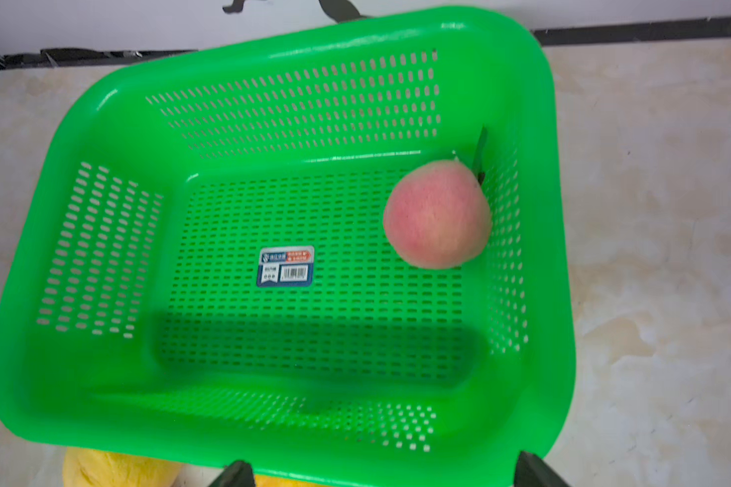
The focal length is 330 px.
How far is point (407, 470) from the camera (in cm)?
16.2
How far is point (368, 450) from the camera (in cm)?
17.0
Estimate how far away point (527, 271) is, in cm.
17.2
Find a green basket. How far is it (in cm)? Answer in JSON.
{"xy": [46, 216], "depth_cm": 26.1}
